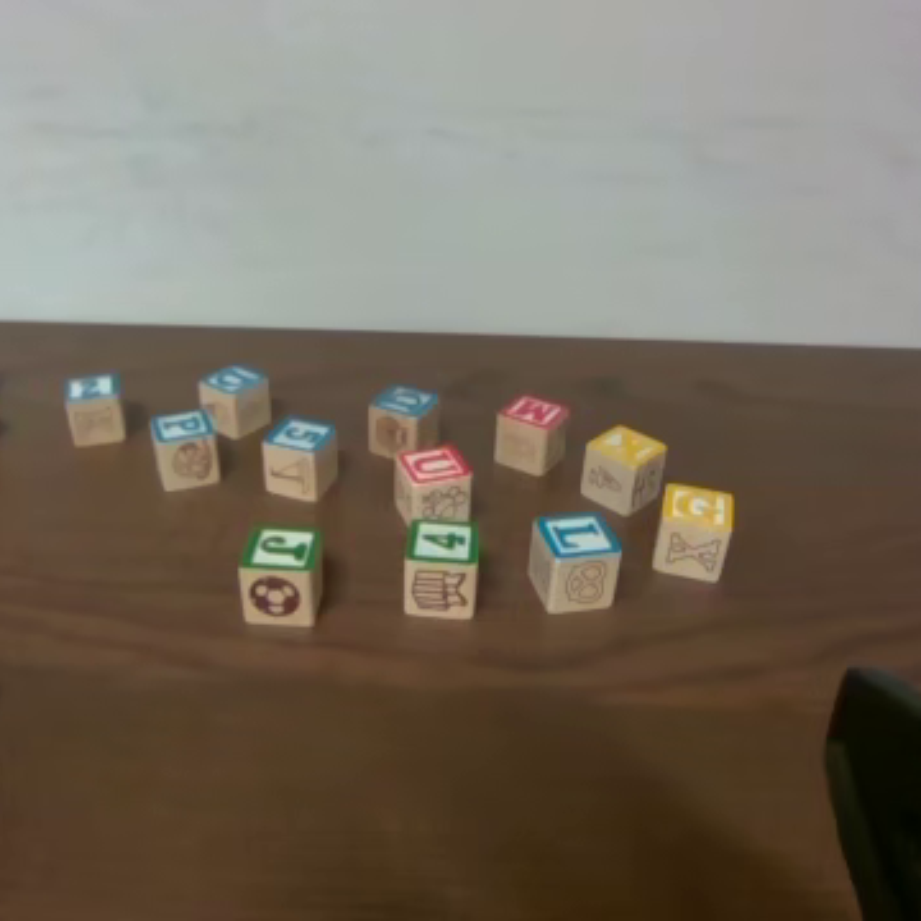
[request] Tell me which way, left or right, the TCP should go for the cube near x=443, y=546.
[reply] Right
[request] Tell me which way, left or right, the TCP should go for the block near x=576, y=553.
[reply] Right
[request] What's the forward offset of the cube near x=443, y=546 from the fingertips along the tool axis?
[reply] Approx. 23.4 centimeters
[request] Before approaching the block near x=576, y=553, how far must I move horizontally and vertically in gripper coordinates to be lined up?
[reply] Right 7.7 centimeters; down 11.0 centimeters
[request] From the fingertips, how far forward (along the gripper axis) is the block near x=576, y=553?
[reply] Approx. 22.8 centimeters
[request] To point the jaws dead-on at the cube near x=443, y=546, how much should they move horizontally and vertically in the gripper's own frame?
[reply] Right 2.2 centimeters; down 11.0 centimeters
